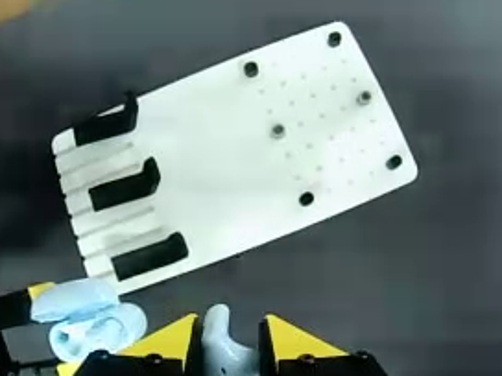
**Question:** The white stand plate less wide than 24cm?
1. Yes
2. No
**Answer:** 1

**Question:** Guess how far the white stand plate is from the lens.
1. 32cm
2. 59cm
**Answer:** 1

